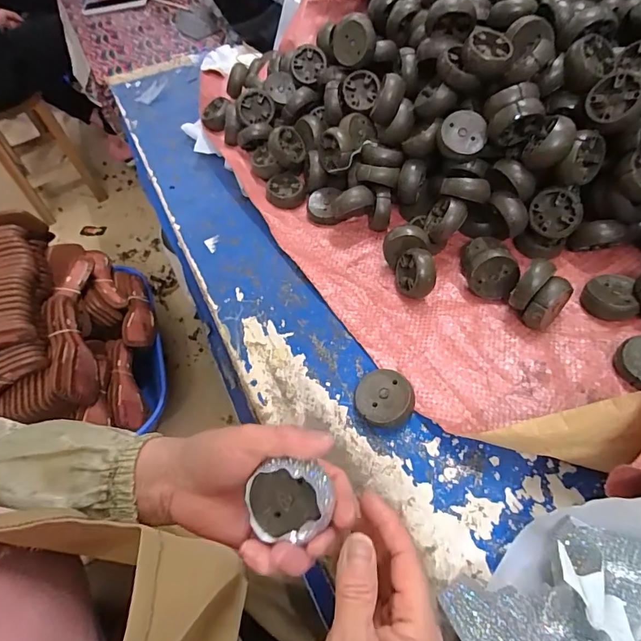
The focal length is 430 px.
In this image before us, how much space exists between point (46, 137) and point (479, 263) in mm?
1886

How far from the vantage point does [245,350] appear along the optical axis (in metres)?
0.441

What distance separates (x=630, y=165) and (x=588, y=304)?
138mm

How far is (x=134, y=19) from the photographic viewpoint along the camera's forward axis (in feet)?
3.425

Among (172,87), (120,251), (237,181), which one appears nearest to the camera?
(237,181)

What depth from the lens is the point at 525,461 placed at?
1.130 feet

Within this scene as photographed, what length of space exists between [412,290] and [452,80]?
222mm

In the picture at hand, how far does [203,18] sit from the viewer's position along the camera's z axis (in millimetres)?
997

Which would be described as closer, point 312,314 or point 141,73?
point 312,314

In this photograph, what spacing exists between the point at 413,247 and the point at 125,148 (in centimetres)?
160.9

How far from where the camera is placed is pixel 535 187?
1.396 feet

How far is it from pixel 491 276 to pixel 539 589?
26.7 cm

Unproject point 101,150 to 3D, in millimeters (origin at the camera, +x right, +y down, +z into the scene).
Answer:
(-922, -719, 1820)

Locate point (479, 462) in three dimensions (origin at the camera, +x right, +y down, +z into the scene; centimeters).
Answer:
(13.2, 11.7, 35.0)

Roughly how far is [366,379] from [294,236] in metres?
0.225

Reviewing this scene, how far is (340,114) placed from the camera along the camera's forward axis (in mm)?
529

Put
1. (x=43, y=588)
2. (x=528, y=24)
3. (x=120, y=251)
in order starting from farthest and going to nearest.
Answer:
(x=120, y=251) > (x=528, y=24) > (x=43, y=588)

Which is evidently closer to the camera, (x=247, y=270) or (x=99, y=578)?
(x=99, y=578)

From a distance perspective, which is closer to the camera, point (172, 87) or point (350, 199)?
point (350, 199)

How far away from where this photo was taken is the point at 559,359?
0.392 metres

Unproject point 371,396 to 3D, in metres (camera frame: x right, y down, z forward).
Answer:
(0.046, 0.067, 0.376)

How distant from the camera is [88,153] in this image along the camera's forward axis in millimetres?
1860

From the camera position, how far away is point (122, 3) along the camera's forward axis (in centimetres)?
108.5
